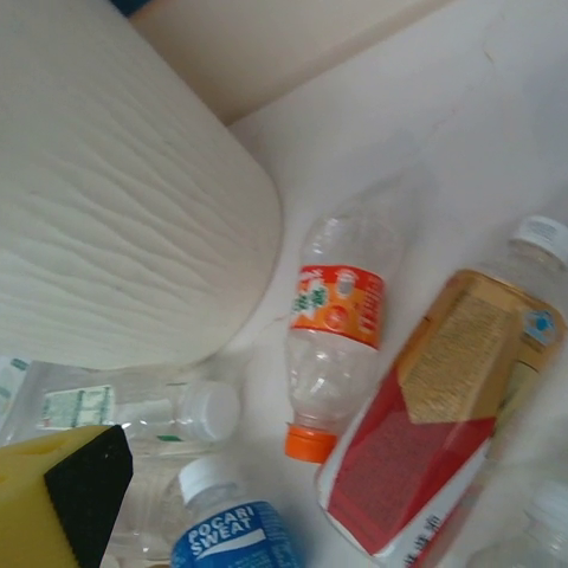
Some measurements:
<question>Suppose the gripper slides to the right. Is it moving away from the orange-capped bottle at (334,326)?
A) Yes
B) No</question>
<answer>A</answer>
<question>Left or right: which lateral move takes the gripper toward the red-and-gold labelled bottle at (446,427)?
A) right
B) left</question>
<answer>A</answer>
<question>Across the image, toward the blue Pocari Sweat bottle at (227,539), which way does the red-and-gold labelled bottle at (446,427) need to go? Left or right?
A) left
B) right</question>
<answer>A</answer>
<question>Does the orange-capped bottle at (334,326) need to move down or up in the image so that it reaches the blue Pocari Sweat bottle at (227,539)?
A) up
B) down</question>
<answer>B</answer>
